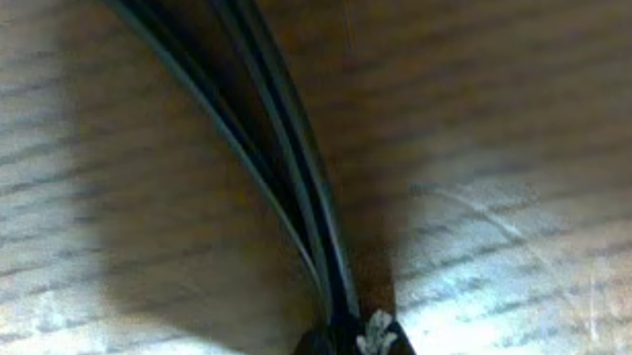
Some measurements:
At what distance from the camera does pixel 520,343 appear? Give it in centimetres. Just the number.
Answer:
9.7
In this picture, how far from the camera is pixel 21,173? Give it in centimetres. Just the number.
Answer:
8.7
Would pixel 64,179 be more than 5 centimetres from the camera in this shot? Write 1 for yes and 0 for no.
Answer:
1
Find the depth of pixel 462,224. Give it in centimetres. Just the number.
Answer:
9.0
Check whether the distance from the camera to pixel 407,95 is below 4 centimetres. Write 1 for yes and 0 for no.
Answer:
0
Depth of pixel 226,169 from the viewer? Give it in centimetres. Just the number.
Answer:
8.7
